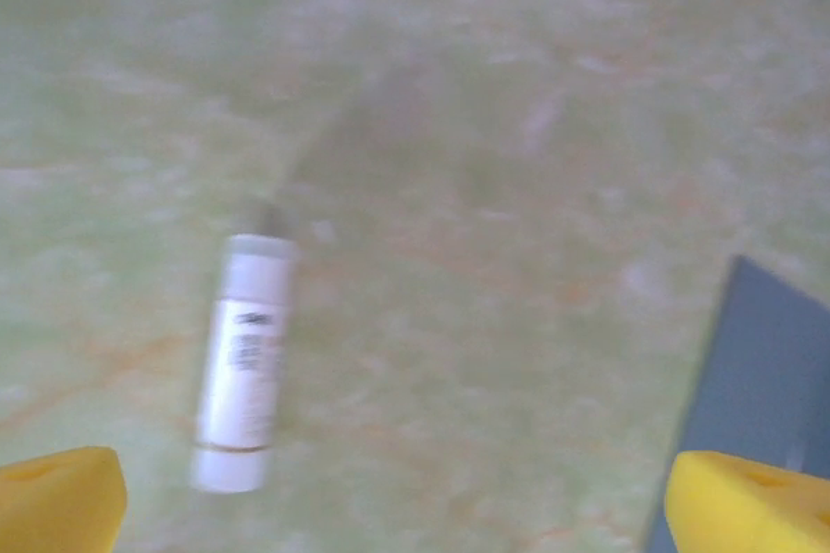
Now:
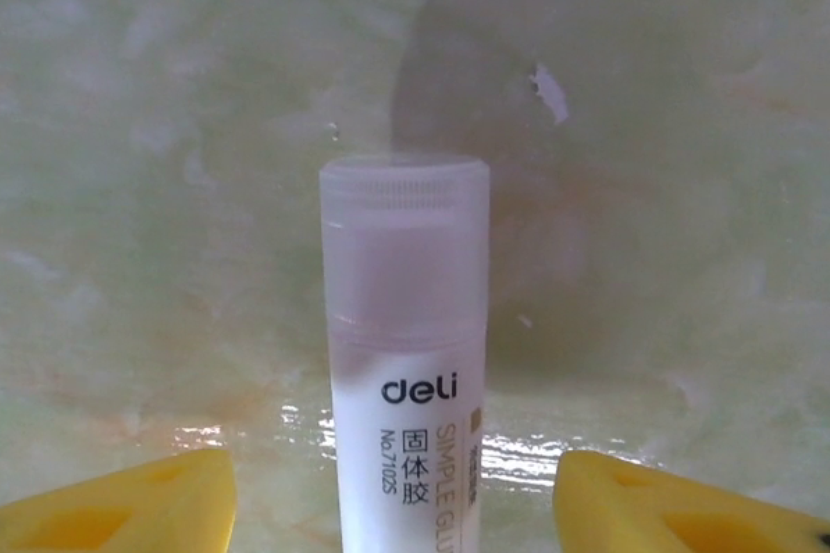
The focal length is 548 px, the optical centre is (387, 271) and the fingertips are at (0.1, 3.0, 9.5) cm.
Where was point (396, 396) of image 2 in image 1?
[249, 320]
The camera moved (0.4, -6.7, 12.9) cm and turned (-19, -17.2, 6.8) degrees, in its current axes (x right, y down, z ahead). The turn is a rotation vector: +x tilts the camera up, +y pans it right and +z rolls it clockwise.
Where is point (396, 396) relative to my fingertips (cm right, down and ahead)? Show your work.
Same point in image 1: (249, 320)
Lens distortion: small
Corrected for the turn = (249, 320) rotated by (19, 17.2, -6.8) degrees = (412, 142)
Parallax in y = 142 - 396 = -254 px
Pixels from centre = 142 - 271 = -129 px
Depth = (focal length * move down - pixels from centre * move ahead) / parallax = (548 * (-6.7) - (-129) * 12.9) / (-254) = (-3671.6 - (-1664.1)) / (-254) = -2007.5 / (-254) = 7.9 cm
Right of the camera = (x - centre x) * depth / focal length = (396 - 387) * 7.9 / 548 = 0.1 cm
Down from the camera = (y - centre y) * depth / focal length = (396 - 271) * 7.9 / 548 = 1.8 cm
Offset = (right, down, depth) - fingertips = (0.1, 1.8, 7.9) - (0.1, 3.0, 9.5) = (0.0, -1.2, -1.6) cm
Between the fingers? no
